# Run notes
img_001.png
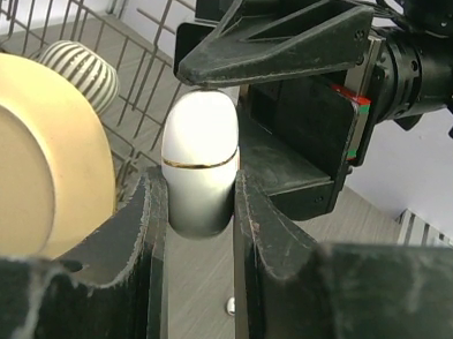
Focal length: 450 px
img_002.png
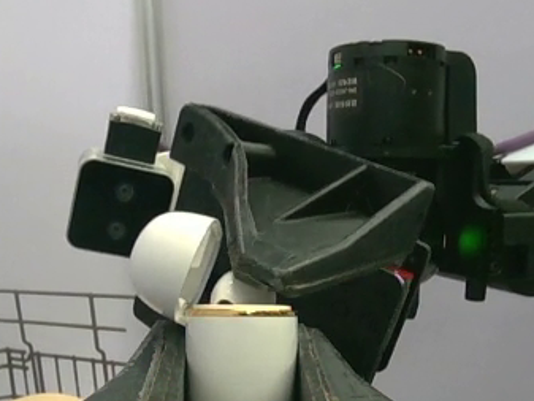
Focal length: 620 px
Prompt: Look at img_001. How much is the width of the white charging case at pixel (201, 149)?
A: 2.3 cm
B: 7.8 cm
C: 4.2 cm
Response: A: 2.3 cm

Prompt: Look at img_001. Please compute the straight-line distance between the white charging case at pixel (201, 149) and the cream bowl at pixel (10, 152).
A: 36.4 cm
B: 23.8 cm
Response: B: 23.8 cm

